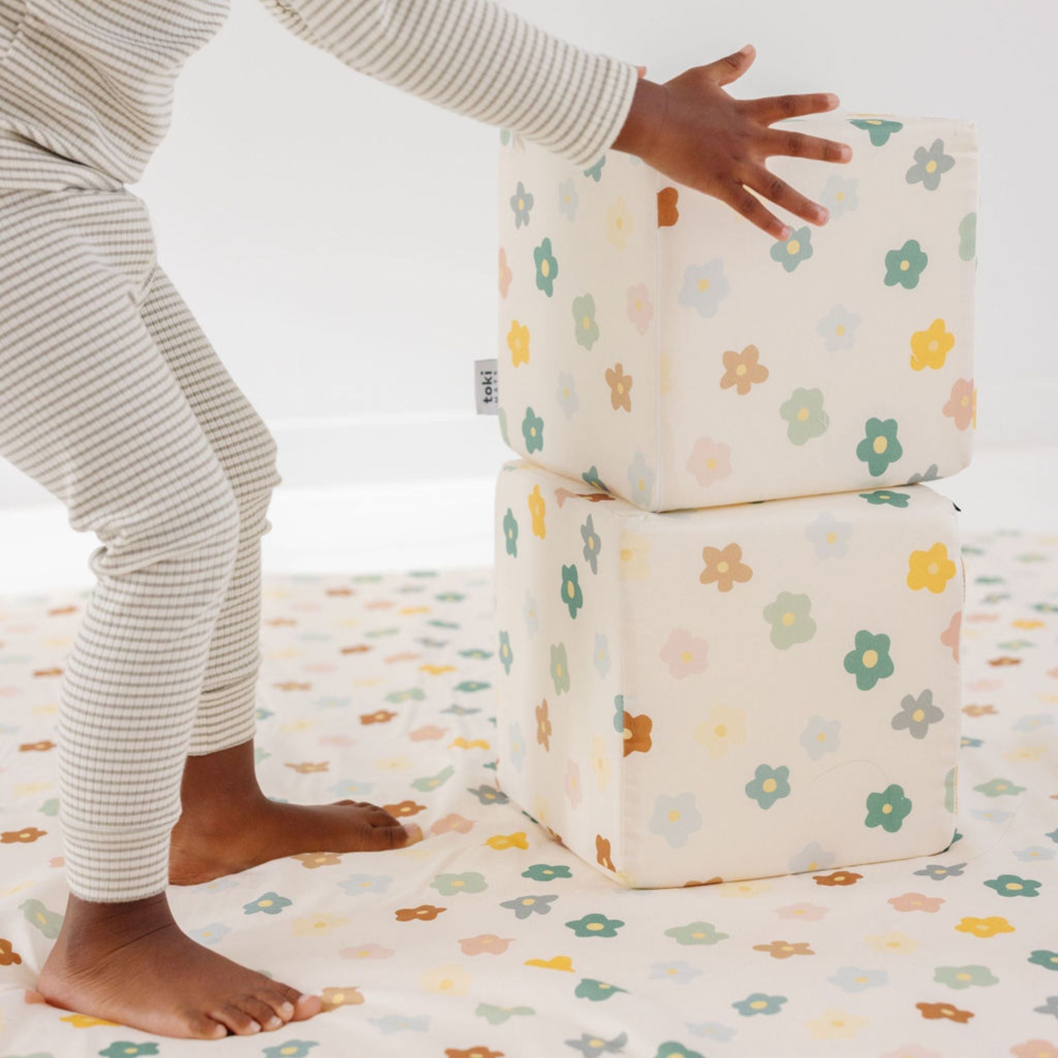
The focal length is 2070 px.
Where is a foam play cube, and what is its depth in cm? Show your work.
Location: (743, 320)
Edges: (497, 345), (971, 298)
Size in the image = √((971 − 497)² + (345 − 298)²) = 476 px
True size ≈ 24.7 cm
Depth = focal length × true size ÷ size in the image = 2070 × 24.7 ÷ 476 = 107.4 cm
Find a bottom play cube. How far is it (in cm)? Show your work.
Location: (727, 676)
Edges: (498, 651), (959, 704)
Size in the image = √((959 − 498)² + (704 − 651)²) = 464 px
True size ≈ 24.8 cm
Depth = focal length × true size ÷ size in the image = 2070 × 24.8 ÷ 464 = 110.6 cm
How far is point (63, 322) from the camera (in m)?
0.945
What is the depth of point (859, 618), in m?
1.099
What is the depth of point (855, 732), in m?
1.113
